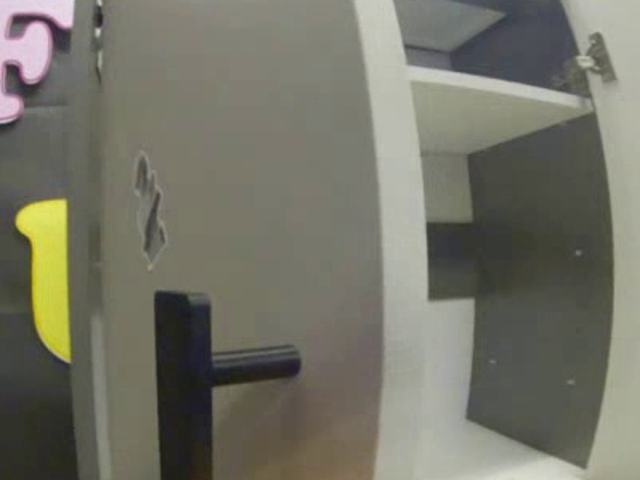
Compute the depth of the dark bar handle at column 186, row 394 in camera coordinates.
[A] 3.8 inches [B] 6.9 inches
[A] 3.8 inches
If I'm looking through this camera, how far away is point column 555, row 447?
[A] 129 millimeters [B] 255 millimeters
[B] 255 millimeters
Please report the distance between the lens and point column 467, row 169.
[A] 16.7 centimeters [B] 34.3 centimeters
[B] 34.3 centimeters
